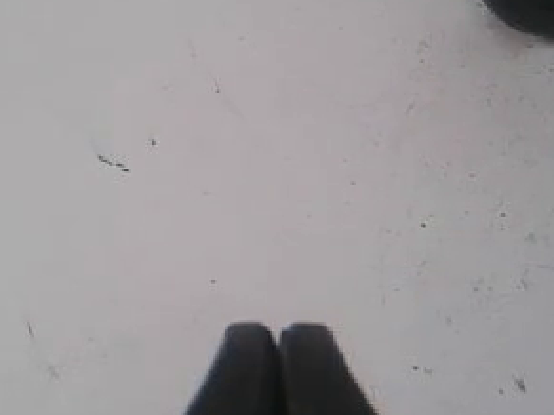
Report the depth value at the spot at (532, 128).
[1] 49 cm
[2] 33 cm
[3] 73 cm
[4] 22 cm
2
Report the depth value at the spot at (221, 322).
[1] 27 cm
[2] 14 cm
1
Report the depth value at the spot at (530, 396).
[1] 26 cm
[2] 52 cm
1
Report the depth value at the spot at (282, 263).
[1] 29 cm
[2] 45 cm
1
Report the depth value at the spot at (139, 339).
[1] 15 cm
[2] 27 cm
2
Report the depth value at the spot at (516, 326).
[1] 28 cm
[2] 3 cm
[3] 7 cm
[4] 13 cm
1
